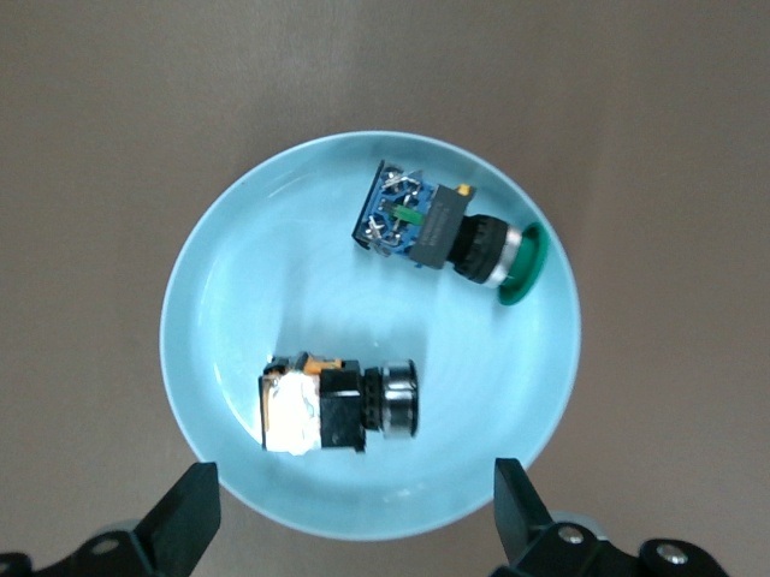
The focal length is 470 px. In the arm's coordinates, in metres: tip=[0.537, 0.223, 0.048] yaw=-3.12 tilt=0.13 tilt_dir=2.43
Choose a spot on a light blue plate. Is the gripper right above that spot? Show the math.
Light blue plate: pixel (271, 277)
Going straight down, the gripper lands at: (357, 429)
Error right in the image: about -0.036 m
Error up in the image: about 0.062 m
Image right, in the arm's axes = (cos(yaw), sin(yaw)) = (cos(-3.12), sin(-3.12)) = (-1.000, -0.022)
Image up, in the arm's axes = (-sin(yaw), cos(yaw)) = (0.022, -1.000)
Move = error right * image right + error up * image up = -0.036 * (-1.000, -0.022) + 0.062 * (0.022, -1.000) = (0.037, -0.061) m
Target = tip + move = (0.537, 0.223) + (0.037, -0.061) = (0.574, 0.162) m
Length of the move = sqrt(0.037^2 + (-0.061)^2) = 0.071 m
Lined up (within 0.02 m)? 0.071 >= 0.02, so no
